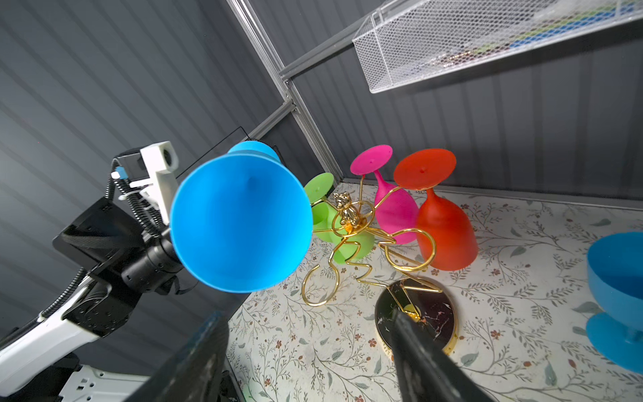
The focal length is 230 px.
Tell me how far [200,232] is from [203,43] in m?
0.753

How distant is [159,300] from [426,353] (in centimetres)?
82.9

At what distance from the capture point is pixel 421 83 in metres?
0.533

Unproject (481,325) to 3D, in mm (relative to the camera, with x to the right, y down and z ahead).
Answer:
(305, 215, 399)

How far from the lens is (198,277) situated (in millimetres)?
133

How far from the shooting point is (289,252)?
14.7 cm

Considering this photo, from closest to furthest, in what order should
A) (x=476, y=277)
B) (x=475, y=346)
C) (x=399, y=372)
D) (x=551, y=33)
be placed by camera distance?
(x=399, y=372)
(x=551, y=33)
(x=475, y=346)
(x=476, y=277)

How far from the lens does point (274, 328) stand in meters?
0.638

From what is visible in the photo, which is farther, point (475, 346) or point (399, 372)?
point (475, 346)

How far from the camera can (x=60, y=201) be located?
21.25 inches

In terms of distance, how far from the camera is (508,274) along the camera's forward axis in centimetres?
43.1

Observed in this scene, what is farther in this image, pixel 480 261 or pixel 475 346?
pixel 480 261

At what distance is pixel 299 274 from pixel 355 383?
33.3 cm

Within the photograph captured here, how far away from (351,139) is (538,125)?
49.5cm

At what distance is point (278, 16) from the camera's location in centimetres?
67.4

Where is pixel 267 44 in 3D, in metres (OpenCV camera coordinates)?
(-0.143, -0.483, 0.768)

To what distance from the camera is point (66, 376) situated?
383 millimetres

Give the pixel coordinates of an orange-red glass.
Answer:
(445, 236)
